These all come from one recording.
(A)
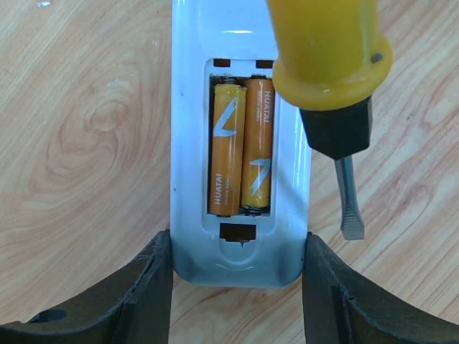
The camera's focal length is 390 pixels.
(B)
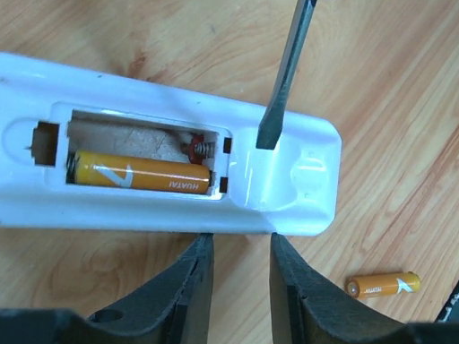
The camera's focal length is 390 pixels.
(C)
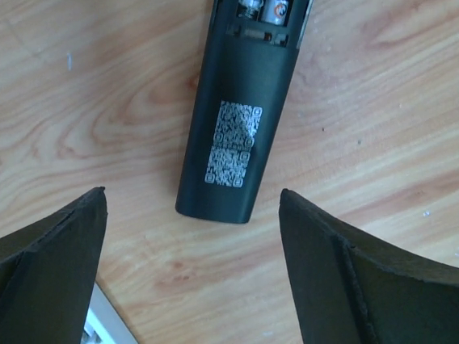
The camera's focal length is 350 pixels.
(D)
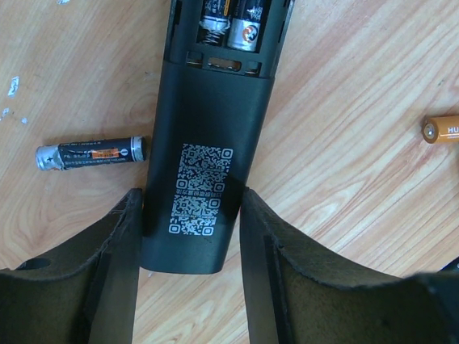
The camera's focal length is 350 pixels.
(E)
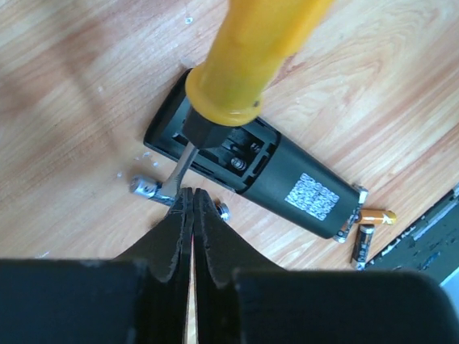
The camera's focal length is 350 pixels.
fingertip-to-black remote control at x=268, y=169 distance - 5.3 centimetres.
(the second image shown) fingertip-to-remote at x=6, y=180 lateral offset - 6.2 centimetres left.
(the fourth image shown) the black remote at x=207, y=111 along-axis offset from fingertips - 0.8 centimetres.
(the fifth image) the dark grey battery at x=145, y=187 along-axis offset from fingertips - 1.0 centimetres.
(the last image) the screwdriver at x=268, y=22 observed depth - 6.0 centimetres.
